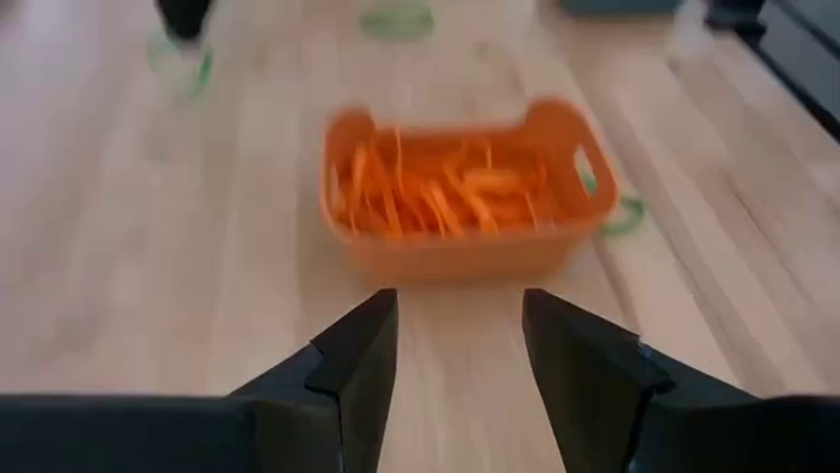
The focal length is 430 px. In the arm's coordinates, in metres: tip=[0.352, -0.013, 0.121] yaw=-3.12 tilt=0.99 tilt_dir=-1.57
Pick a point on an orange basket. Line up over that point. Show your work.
Orange basket: at (458, 197)
Spot straight below the gripper: (436, 430)
Gap right in the picture: about 0.013 m
Gap up in the picture: about 0.117 m
Picture right, in the arm's axes = (cos(yaw), sin(yaw)) = (cos(-3.12), sin(-3.12)) = (-1.000, -0.022)
Picture up, in the arm's axes = (-sin(yaw), cos(yaw)) = (0.022, -1.000)
Move = gap right * picture right + gap up * picture up = 0.013 * (-1.000, -0.022) + 0.117 * (0.022, -1.000) = (-0.010, -0.117) m
Target = tip + move = (0.352, -0.013) + (-0.010, -0.117) = (0.342, -0.130) m
Distance to move = sqrt((-0.010)^2 + (-0.117)^2) = 0.117 m
Lined up before the move (within 0.02 m)? 0.117 >= 0.02, so no
